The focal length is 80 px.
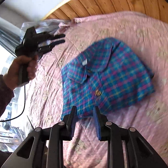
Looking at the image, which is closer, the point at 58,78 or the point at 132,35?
the point at 132,35

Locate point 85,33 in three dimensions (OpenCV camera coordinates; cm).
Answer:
(0.7, -27.0, 36.7)

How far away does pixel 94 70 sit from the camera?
21.5 centimetres

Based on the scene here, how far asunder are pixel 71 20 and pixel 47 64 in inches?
16.02

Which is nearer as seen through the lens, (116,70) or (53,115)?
(116,70)

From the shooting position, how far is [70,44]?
1.309 feet

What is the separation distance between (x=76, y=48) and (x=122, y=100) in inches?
11.99

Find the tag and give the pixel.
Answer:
(84, 63)

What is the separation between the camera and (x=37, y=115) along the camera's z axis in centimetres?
34.9

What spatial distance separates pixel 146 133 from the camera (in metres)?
0.12

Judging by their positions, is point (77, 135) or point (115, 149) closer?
point (115, 149)

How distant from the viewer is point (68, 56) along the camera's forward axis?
361 millimetres

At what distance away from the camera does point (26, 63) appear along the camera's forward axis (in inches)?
6.53

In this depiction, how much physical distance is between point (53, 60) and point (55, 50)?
87 mm

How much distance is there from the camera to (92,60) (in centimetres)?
22.7

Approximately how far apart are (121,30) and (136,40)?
0.302 feet

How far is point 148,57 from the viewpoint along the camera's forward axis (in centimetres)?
17.0

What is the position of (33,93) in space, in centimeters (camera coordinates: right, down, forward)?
(-33.4, 5.7, 44.5)
